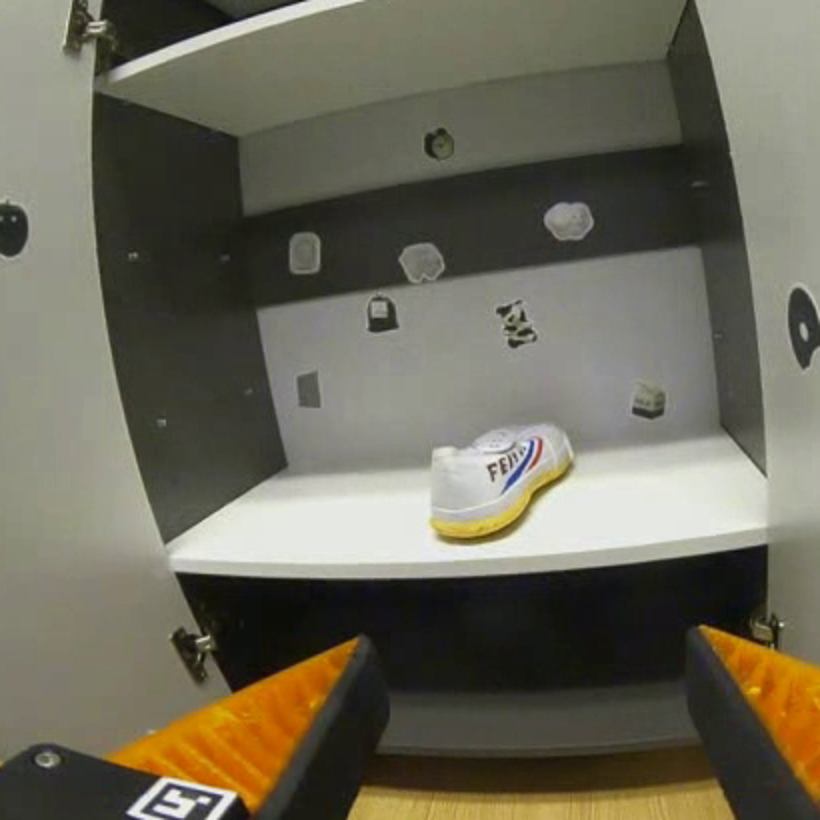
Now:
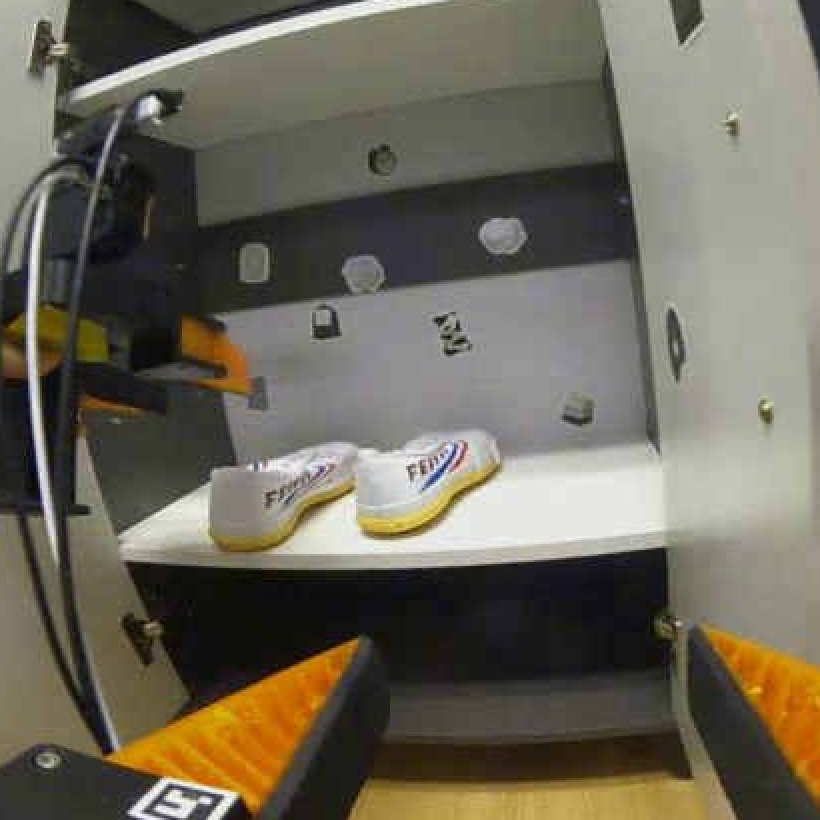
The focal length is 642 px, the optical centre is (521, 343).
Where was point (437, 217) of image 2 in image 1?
[498, 202]
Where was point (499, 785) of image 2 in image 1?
[567, 793]
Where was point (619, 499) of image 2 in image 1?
[703, 495]
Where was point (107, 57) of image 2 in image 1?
[143, 37]
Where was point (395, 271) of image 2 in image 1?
[455, 259]
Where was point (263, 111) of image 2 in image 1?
[312, 93]
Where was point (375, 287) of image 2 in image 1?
[434, 276]
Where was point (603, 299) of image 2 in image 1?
[672, 286]
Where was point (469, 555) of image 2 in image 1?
[550, 559]
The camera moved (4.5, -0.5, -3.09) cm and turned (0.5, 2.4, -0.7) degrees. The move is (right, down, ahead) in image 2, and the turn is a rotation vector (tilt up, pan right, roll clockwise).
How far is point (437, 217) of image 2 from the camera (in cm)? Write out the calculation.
In image 1: (498, 202)
Lens distortion: too large to triangulate
Estimated depth ≈ 71.6 cm
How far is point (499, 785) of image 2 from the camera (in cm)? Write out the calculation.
In image 1: (567, 793)
Lens distortion: too large to triangulate
Estimated depth ≈ 55.4 cm
